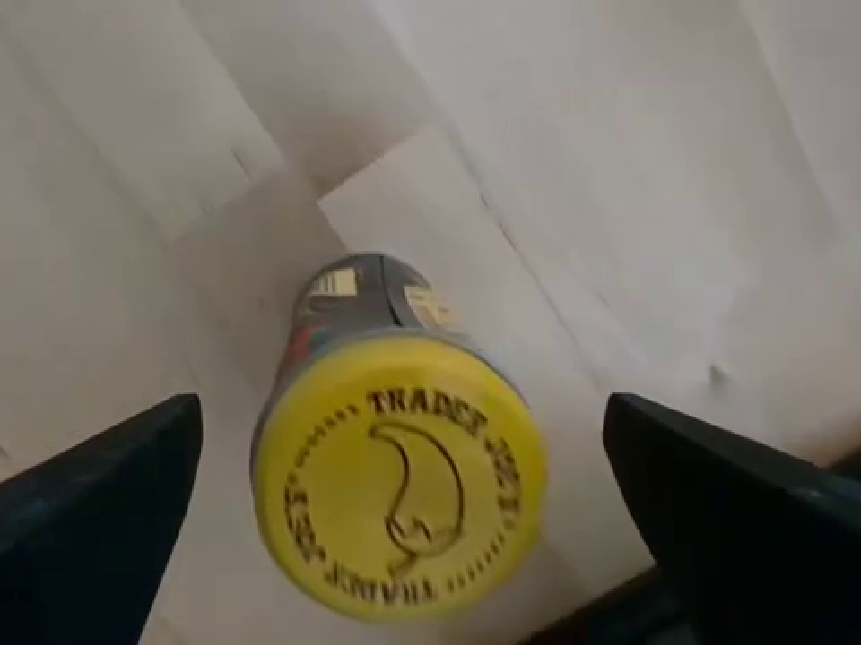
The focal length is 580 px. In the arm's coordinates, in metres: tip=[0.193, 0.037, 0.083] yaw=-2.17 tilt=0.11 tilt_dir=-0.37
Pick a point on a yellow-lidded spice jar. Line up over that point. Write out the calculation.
Yellow-lidded spice jar: at (400, 482)
Spot straight below the gripper: (408, 422)
Gap right in the image ~ -0.002 m
Gap up in the image ~ -0.003 m
Image right, in the arm's axes = (cos(yaw), sin(yaw)) = (cos(-2.17), sin(-2.17)) = (-0.564, -0.826)
Image up, in the arm's axes = (-sin(yaw), cos(yaw)) = (0.826, -0.564)
Move = gap right * image right + gap up * image up = -0.002 * (-0.564, -0.826) + (-0.003) * (0.826, -0.564) = (-0.001, 0.003) m
New position = tip + move = (0.193, 0.037) + (-0.001, 0.003) = (0.192, 0.040) m
Distance to move = sqrt((-0.001)**2 + 0.003**2) = 0.003 m
Lined up to begin with (within 0.02 m)? 0.003 < 0.02, so yes
